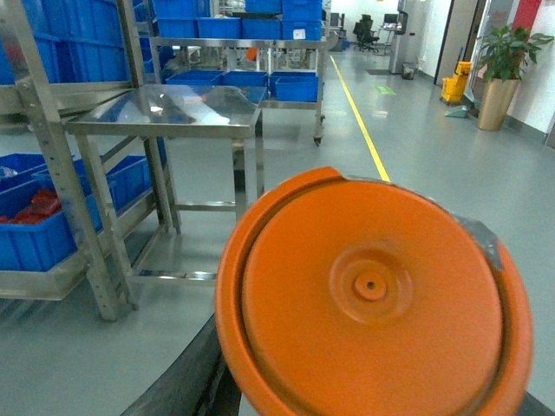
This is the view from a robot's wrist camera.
<question>Compute the depth difference, point column 133, row 178 minus the orange cap located at column 374, row 295. A rough figure will do.</question>
<answer>~161 cm.</answer>
<question>Please identify which of point column 454, row 234 and point column 75, row 198 is nearest the camera.</question>
<answer>Point column 454, row 234.</answer>
<question>Which one's further back, point column 173, row 393 or point column 53, row 242?</question>
<answer>Point column 53, row 242.</answer>
<question>camera to point column 145, row 182 distance pls
A rough figure will do.</question>
<answer>~182 cm.</answer>
<question>For this image, determine the depth of point column 68, row 171. A rough figure will do.</question>
<answer>~103 cm.</answer>
